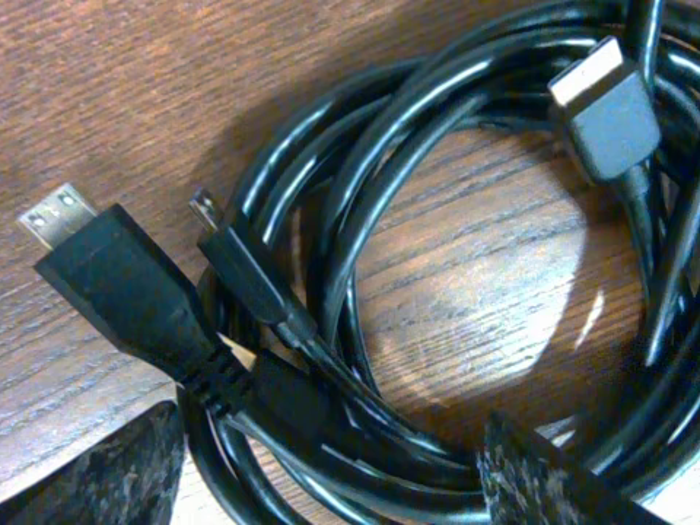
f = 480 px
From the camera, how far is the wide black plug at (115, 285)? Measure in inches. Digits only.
3.1

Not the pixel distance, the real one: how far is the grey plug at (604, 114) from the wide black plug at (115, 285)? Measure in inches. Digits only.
3.4

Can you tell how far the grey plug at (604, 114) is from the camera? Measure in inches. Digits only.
3.0

